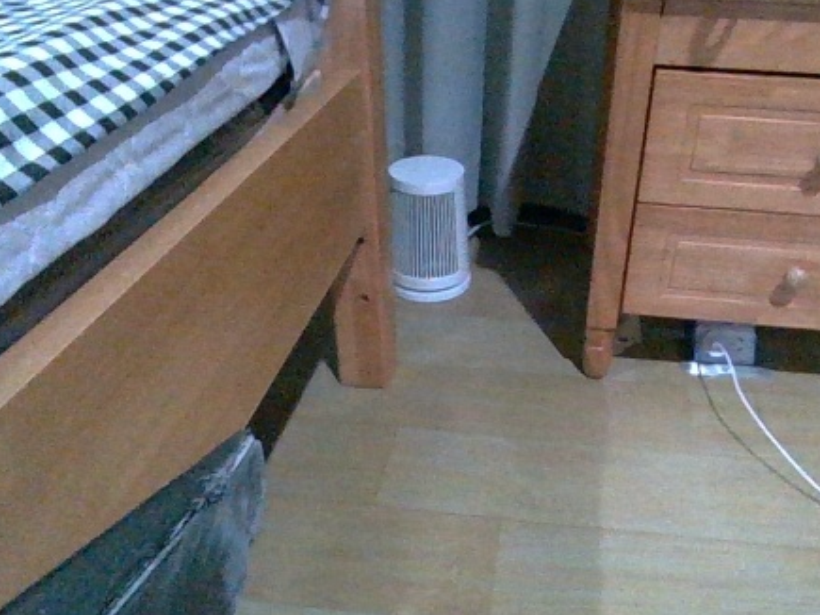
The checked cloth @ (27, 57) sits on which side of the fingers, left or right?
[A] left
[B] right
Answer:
A
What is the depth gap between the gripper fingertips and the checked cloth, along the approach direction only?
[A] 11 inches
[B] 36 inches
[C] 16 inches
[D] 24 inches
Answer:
A
